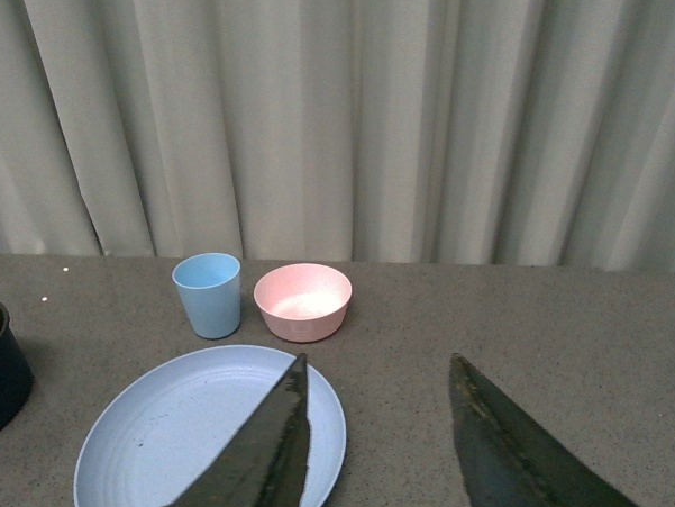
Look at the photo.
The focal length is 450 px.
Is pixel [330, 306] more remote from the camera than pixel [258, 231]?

no

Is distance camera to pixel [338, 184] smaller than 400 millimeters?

no

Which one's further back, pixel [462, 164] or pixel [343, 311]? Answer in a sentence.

Of pixel [462, 164] and pixel [343, 311], the camera is farther from pixel [462, 164].

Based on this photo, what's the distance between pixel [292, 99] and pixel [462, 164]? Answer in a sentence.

As the crow flies, pixel [292, 99] to pixel [462, 164] is 258 millimeters.

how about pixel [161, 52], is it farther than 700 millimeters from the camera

no

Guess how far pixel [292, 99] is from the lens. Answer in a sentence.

From the viewpoint of this photo, pixel [292, 99] is 582 millimeters away.

